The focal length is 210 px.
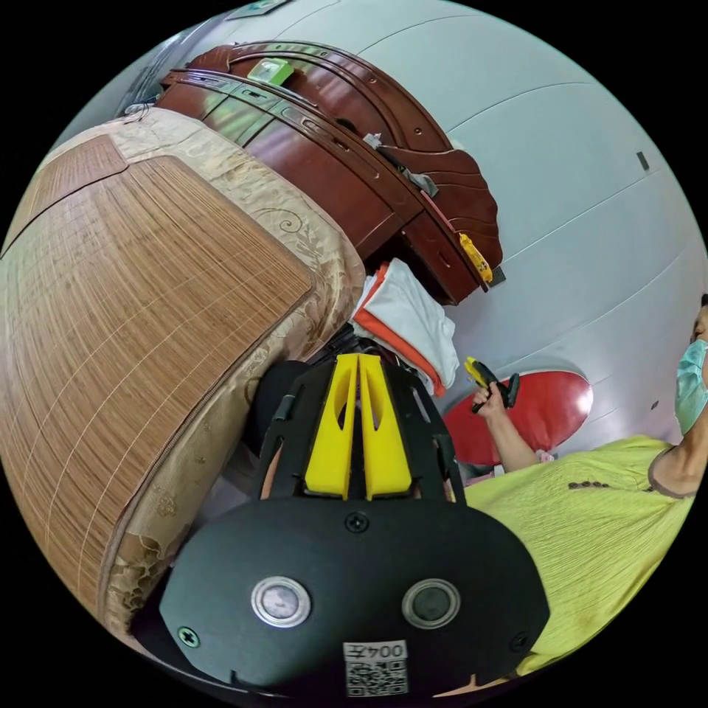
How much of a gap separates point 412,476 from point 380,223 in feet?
2.97

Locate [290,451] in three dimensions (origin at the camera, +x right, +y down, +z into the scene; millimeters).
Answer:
(-25, 32, 69)

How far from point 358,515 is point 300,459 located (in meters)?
0.03

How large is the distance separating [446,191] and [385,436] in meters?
1.12

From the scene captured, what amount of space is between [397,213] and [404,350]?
1.845 ft

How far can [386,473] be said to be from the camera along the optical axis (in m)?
0.07

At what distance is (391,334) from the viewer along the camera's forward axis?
748mm

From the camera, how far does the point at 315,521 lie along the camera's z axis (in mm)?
46

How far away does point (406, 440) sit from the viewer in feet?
0.25

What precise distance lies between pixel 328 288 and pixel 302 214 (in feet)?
1.01

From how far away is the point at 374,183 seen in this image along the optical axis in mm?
635

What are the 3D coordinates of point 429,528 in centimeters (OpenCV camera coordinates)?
(1.9, 4.5, 4.4)

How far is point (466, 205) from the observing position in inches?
29.88

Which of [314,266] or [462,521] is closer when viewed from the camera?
[462,521]

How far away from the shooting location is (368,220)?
72.5cm

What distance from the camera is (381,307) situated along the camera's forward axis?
73.6cm

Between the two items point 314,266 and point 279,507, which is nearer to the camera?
point 279,507

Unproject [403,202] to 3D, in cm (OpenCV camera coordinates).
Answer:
(18.1, -65.5, 69.6)

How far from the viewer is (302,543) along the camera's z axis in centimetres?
4.1

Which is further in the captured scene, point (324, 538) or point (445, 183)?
point (445, 183)
